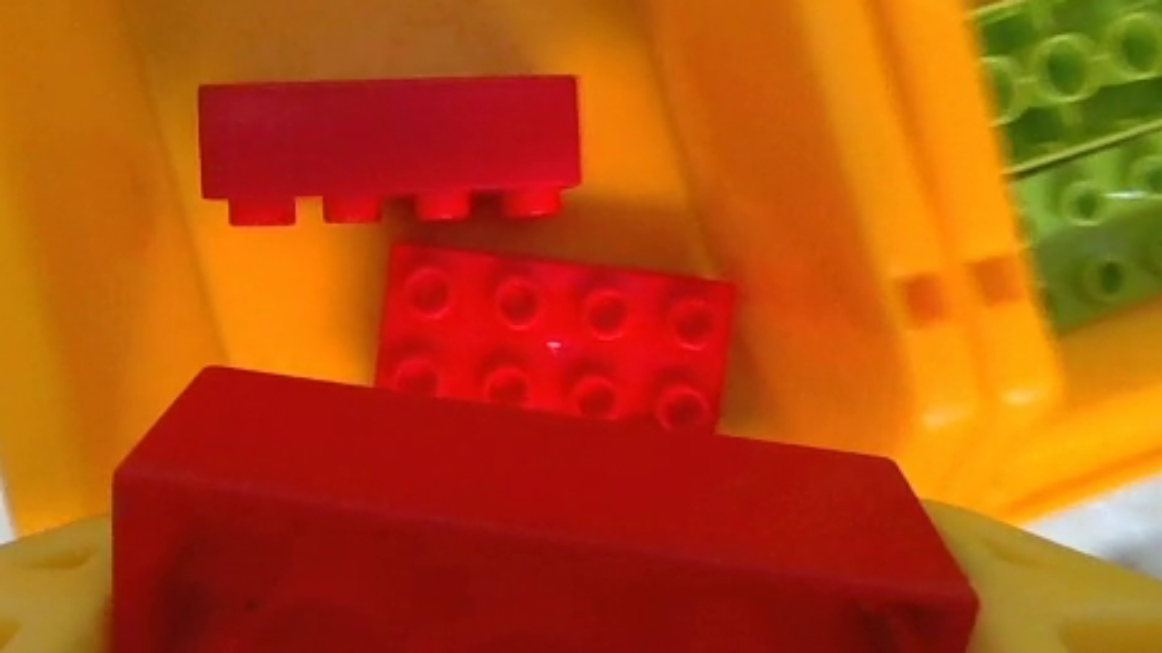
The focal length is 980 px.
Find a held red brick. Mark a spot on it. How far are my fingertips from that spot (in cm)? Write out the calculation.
Where the fingertips would meet: pixel (523, 563), depth ≈ 9.4 cm
Held red brick: pixel (532, 631), depth ≈ 6.8 cm
Forward = object depth - fingertip depth = 6.8 - 9.4 = -2.6 cm
Right of the fingertips ≈ 0.0 cm
Down from the fingertips ≈ -0.5 cm
Straight-line distance = √(forward² + right² + down²) = √((-2.6)² + 0.0² + (-0.5)²) = 2.6 cm
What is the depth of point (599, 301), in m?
0.178
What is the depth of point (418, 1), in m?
0.197
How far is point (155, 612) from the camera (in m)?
0.070
